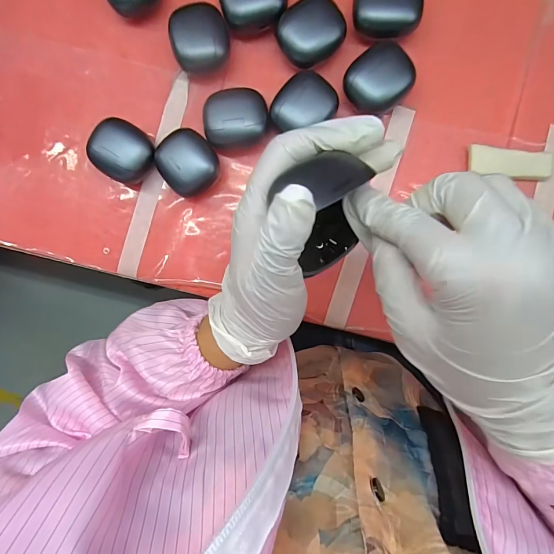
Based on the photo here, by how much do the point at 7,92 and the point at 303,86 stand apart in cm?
29.5

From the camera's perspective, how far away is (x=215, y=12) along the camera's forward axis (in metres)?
0.303

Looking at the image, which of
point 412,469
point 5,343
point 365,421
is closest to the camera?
point 412,469

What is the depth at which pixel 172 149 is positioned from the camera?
0.304m

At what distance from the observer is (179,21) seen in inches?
11.90

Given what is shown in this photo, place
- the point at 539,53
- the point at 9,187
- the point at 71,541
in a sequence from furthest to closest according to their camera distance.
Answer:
the point at 9,187 → the point at 539,53 → the point at 71,541

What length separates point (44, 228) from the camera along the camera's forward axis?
1.113 feet

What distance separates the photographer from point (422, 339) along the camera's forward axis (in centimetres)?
16.2

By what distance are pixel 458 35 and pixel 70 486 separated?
0.412m

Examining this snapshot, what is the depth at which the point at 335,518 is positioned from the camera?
167 millimetres

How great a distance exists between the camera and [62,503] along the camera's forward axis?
13.8cm

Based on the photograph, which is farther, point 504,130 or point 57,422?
point 504,130

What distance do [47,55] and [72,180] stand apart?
0.396 feet

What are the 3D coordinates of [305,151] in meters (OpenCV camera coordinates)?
(0.015, -0.064, 0.178)

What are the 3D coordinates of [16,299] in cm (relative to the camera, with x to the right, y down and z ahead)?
(-97.3, 8.3, 130.6)

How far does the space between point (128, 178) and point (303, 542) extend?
11.91 inches

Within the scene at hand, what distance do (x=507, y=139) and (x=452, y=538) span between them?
312 millimetres

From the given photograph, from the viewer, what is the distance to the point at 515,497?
19.1cm

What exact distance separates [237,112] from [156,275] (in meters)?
0.166

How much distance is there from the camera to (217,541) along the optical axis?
10.9 cm

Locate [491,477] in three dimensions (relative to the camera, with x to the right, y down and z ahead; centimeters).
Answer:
(12.2, 11.4, 19.9)

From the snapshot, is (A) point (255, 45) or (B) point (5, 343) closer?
(A) point (255, 45)
